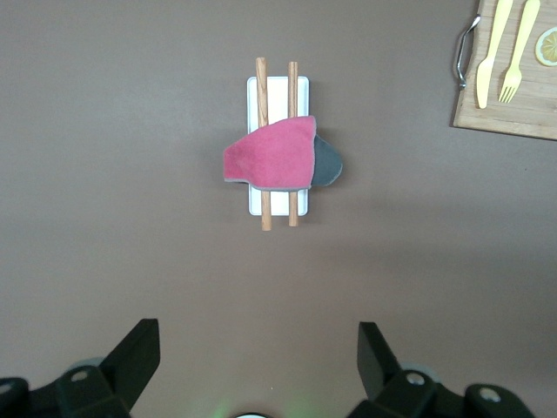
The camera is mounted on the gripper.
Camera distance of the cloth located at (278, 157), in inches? approx. 18.5 in
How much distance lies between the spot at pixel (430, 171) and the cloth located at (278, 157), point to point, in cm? approx. 30.3 cm
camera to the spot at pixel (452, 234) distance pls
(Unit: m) approx. 0.624 m
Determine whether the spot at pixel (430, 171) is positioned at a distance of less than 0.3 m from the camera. no
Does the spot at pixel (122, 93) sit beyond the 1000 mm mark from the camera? no
